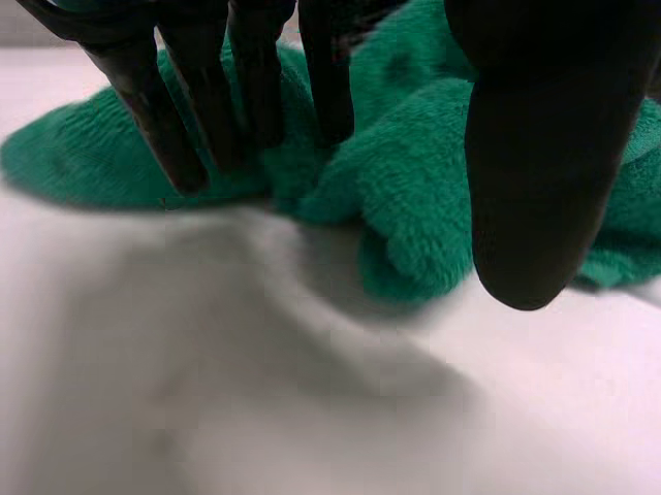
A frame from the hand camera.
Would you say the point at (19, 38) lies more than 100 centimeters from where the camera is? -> No.
